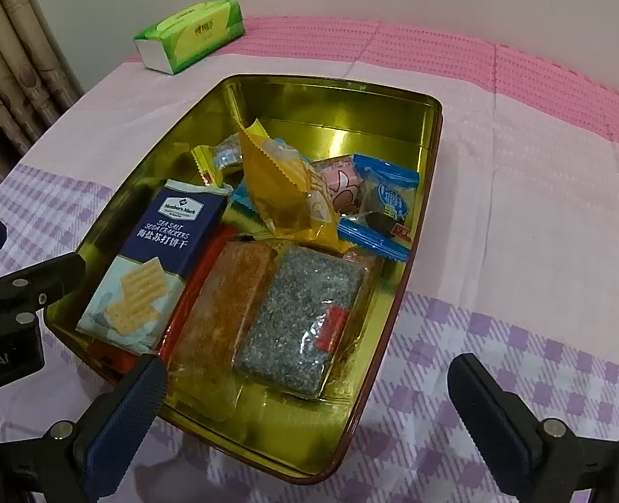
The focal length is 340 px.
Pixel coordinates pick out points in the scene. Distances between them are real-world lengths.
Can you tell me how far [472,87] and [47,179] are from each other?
0.457m

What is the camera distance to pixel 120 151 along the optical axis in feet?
0.927

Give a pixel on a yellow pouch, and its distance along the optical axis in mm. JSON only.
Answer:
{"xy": [283, 182], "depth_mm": 145}

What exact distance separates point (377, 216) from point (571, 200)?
163 millimetres

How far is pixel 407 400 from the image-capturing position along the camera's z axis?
143 mm

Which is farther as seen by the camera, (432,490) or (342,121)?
(342,121)

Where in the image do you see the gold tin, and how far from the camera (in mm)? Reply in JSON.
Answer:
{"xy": [338, 105], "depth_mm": 221}

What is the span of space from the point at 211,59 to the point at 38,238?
11.63 inches

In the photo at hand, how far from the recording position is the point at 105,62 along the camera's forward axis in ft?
2.132

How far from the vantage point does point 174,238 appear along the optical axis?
0.176 metres

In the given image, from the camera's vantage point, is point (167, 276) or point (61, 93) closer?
point (167, 276)

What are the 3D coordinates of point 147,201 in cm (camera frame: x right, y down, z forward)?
(-10.4, -3.3, 19.9)

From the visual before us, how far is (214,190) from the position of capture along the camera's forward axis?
0.643ft

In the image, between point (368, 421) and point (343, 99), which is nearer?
point (368, 421)

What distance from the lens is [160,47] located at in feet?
1.083

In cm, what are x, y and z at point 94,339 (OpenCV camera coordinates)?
(-11.7, 4.8, 15.3)

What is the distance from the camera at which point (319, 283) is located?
0.449ft

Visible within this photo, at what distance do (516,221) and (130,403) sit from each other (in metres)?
0.220

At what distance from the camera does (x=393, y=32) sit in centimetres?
34.7
